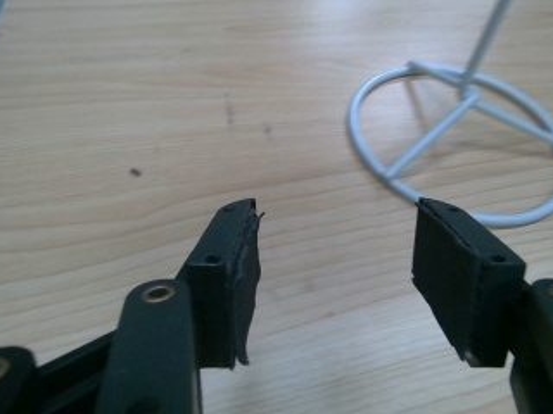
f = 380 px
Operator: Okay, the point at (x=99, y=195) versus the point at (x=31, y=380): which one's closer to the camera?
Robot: point at (x=31, y=380)
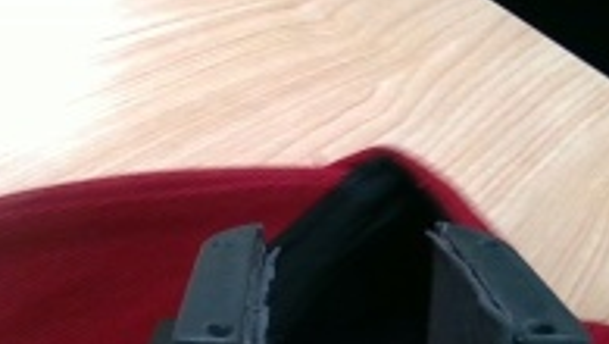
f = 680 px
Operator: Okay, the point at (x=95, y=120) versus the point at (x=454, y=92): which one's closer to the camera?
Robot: point at (x=95, y=120)
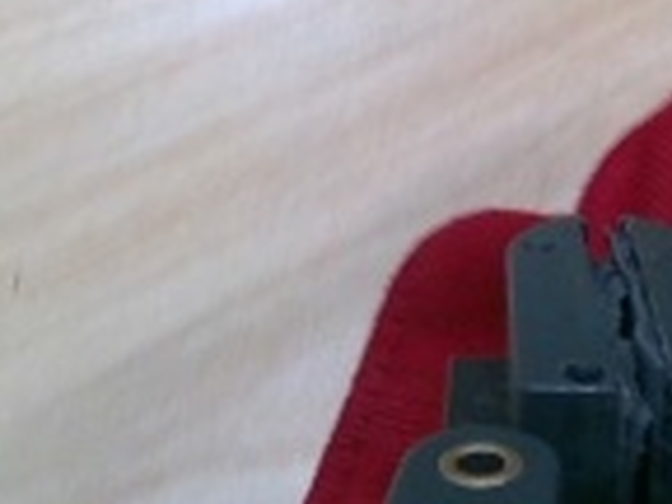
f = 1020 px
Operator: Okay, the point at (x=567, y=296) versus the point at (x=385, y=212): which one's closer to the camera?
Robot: point at (x=567, y=296)
